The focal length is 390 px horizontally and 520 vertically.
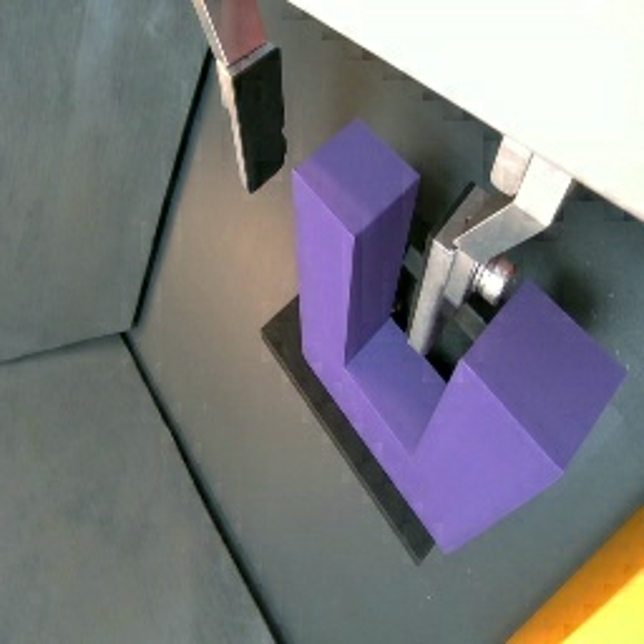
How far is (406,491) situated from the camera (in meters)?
0.177

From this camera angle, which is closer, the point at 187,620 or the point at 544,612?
the point at 544,612

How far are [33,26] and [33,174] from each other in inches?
3.18

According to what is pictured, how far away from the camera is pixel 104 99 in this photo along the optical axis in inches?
11.23

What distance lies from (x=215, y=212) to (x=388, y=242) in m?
0.189

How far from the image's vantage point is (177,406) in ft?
1.111

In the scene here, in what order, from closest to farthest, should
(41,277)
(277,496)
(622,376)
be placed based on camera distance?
(622,376) → (277,496) → (41,277)

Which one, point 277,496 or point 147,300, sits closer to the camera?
point 277,496

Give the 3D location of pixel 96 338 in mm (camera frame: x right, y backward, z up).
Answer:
(-212, -378, -12)

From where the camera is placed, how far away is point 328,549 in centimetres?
25.1

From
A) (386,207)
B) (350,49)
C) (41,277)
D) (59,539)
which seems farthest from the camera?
(41,277)

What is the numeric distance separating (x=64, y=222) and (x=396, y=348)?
0.292 metres

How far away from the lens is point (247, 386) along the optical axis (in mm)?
285

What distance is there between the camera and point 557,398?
0.315 feet

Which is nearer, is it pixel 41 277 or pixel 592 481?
pixel 592 481

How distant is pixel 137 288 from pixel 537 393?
1.071ft

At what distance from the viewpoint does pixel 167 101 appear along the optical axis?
287mm

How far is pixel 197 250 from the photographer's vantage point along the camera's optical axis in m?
0.307

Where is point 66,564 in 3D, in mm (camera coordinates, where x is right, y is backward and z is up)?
(-194, -303, -143)

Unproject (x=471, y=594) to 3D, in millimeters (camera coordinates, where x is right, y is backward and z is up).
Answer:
(80, -198, -105)

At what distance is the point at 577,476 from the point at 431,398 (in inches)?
2.71

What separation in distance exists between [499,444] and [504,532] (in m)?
0.106

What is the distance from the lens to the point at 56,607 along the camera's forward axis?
0.962 feet
